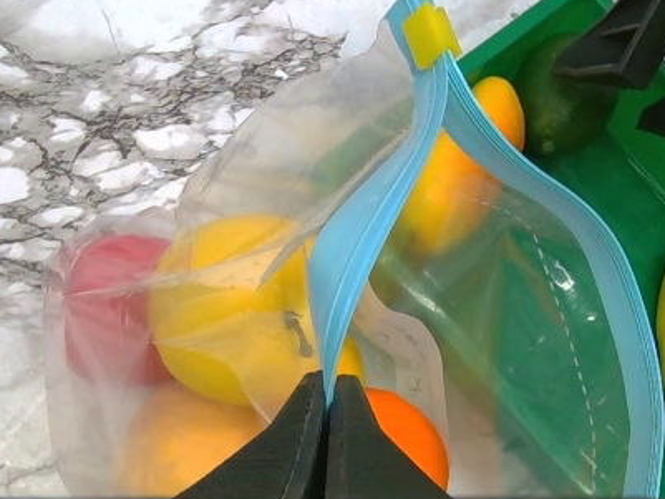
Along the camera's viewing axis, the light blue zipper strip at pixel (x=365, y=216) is 13.2 cm out.
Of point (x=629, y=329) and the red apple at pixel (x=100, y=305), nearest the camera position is point (x=629, y=329).
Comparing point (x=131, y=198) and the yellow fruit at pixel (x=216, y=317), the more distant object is point (x=131, y=198).
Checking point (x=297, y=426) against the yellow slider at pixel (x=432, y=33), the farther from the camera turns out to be the yellow slider at pixel (x=432, y=33).
